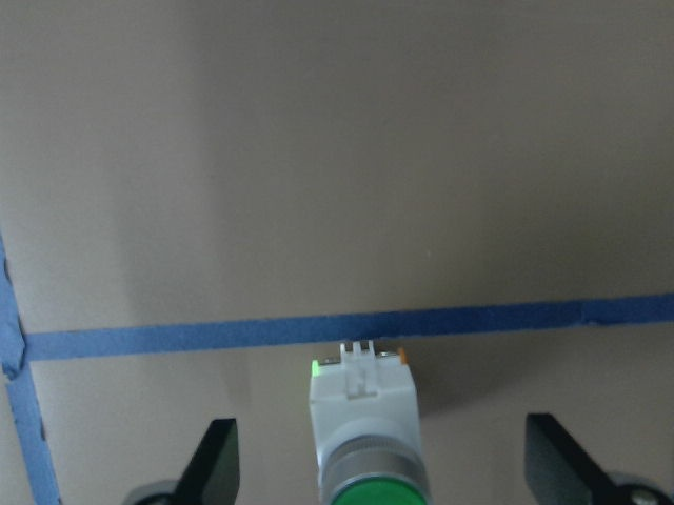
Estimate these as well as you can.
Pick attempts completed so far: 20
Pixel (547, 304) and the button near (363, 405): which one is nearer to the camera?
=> It's the button near (363, 405).
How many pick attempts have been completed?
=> 20 pick attempts have been completed so far.
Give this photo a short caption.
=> Gripper over a green push button
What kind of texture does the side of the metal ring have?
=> Fine ridges
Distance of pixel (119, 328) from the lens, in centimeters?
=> That's 16.3 cm.
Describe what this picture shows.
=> A robot gripper's two dark fingers sit on either side of a white part with a metal ring and a green end, on a plain surface marked with blue tape.
